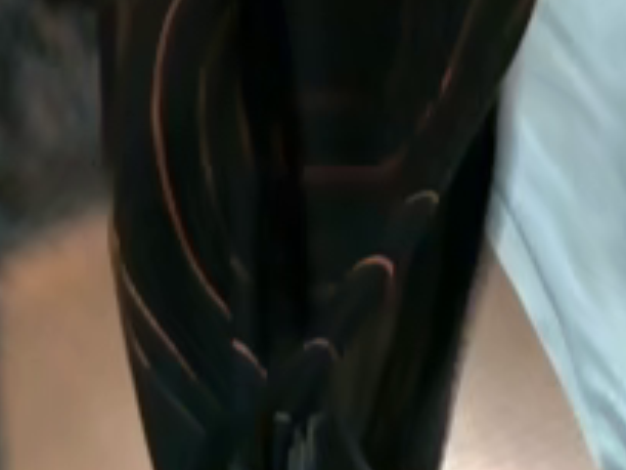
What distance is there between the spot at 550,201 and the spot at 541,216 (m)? 0.006 m
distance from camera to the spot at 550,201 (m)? 0.324 m
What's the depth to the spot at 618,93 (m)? 0.313 m
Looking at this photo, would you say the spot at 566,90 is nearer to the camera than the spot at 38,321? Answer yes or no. yes
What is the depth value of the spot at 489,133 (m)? 0.319 m
